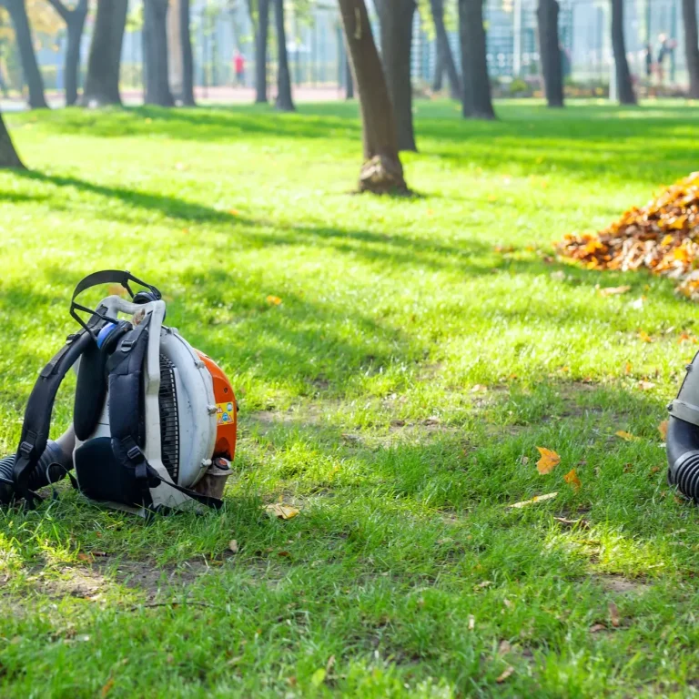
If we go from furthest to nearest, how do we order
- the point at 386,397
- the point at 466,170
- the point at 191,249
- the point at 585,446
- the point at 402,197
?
the point at 466,170 → the point at 402,197 → the point at 191,249 → the point at 386,397 → the point at 585,446

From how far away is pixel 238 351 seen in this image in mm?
5855

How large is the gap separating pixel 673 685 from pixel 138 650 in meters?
1.37

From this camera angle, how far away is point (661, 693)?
8.32 feet

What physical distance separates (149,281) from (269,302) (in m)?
1.03

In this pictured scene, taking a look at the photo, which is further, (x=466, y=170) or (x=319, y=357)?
(x=466, y=170)

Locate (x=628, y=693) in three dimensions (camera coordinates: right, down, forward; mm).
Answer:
(690, 849, 2523)

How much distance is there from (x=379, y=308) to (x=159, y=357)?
11.5 feet

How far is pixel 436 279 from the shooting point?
7797 mm

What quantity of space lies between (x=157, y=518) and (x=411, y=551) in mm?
882

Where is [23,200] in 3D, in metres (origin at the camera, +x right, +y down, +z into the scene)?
(-3.51, -1.60, 10.98)

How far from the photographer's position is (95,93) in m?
25.0

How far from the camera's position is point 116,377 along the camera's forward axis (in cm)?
340

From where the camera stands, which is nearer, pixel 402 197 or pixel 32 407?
pixel 32 407

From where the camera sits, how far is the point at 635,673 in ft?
8.59

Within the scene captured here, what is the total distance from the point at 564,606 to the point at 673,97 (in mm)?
44654

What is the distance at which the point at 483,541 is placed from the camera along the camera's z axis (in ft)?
11.2

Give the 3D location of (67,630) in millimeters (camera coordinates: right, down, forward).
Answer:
(-772, 769, 2797)

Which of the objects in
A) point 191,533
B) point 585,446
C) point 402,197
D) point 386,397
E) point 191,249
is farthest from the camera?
point 402,197

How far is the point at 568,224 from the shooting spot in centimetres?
1032

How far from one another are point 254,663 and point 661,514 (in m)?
1.71

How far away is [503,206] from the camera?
11594mm

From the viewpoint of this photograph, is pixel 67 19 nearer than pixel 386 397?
No
